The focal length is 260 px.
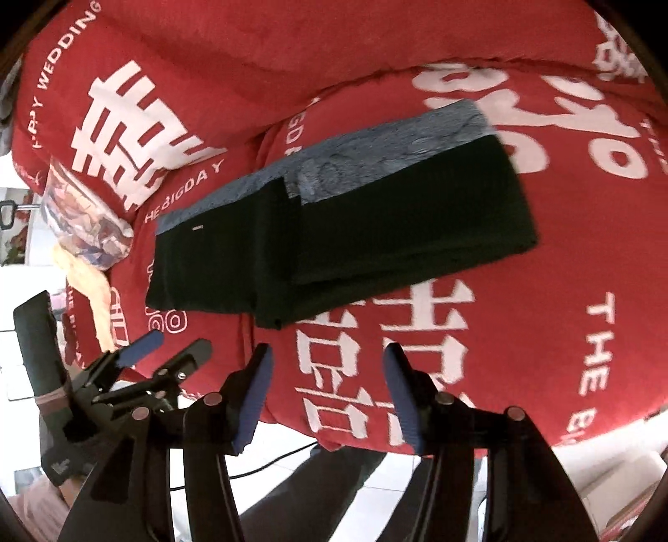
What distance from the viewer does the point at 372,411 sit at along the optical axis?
26.5 cm

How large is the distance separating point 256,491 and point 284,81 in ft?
5.369

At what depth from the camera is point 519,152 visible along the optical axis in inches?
7.58

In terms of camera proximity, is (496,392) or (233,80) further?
(233,80)

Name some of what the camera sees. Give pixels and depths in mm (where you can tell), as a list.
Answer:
- pants [376,225]: 221 mm
- patterned pillow [111,139]

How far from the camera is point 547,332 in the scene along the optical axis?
17.8 centimetres

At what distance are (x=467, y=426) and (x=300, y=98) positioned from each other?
0.427 m

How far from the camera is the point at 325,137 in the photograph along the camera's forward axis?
313mm

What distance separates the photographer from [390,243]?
21.0 centimetres

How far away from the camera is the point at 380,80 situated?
0.279 m

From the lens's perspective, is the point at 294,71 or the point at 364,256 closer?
the point at 364,256

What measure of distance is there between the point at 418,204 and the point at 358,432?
0.268 meters

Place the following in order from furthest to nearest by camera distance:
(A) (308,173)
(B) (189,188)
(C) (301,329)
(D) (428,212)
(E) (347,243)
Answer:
(B) (189,188)
(C) (301,329)
(A) (308,173)
(E) (347,243)
(D) (428,212)

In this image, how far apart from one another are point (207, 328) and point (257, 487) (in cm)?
120.3

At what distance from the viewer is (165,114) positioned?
0.932ft

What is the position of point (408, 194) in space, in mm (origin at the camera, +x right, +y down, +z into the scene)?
(71, -79, 211)

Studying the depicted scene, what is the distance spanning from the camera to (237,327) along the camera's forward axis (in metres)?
0.371

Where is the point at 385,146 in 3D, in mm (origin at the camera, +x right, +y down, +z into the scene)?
(58, -138, 226)
